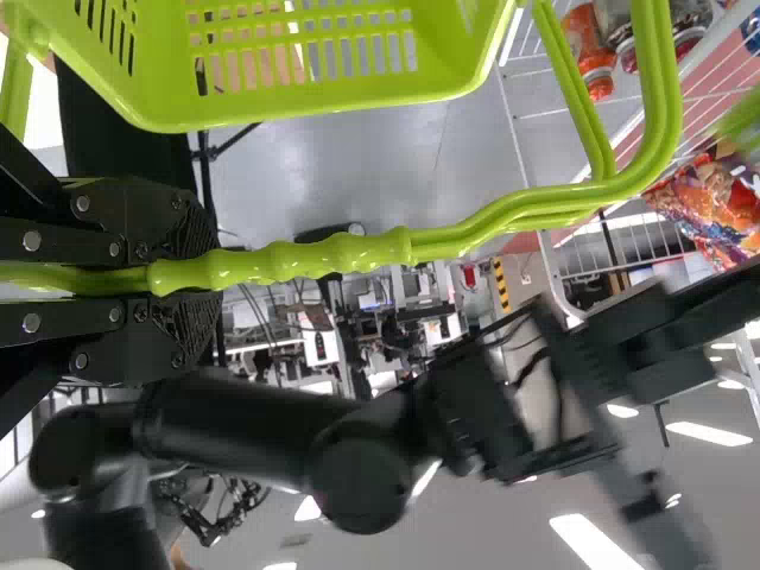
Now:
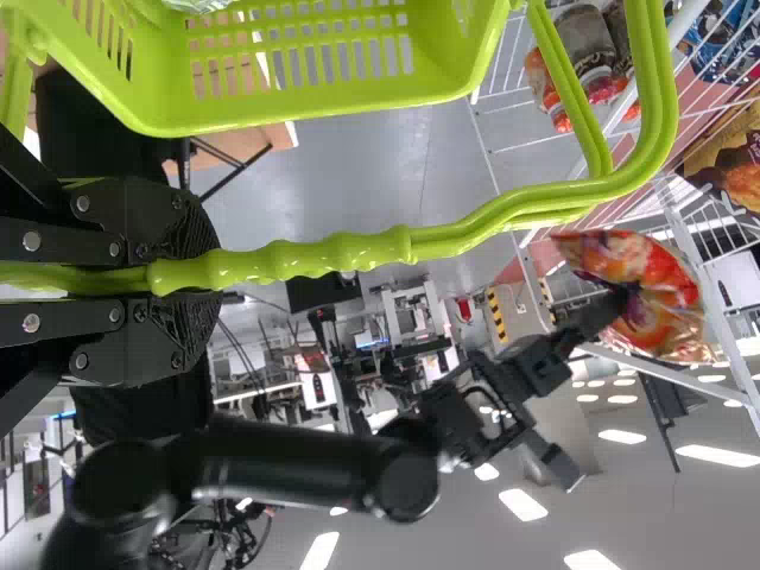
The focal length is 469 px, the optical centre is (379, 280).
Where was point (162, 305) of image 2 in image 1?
on the gripper
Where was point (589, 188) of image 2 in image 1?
moved
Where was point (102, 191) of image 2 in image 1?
on the gripper
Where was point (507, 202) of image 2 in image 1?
moved
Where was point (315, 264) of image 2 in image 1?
moved
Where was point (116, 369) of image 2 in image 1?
on the gripper
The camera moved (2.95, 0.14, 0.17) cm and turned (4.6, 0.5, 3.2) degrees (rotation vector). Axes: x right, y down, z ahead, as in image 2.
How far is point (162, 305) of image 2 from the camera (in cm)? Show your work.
Match in image 1: it moves with the camera, so can't triangulate
Depth by eye ≈ 17.3 cm
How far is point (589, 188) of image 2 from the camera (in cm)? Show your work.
Match in image 1: it moved, so can't triangulate
Depth by eye ≈ 17.8 cm
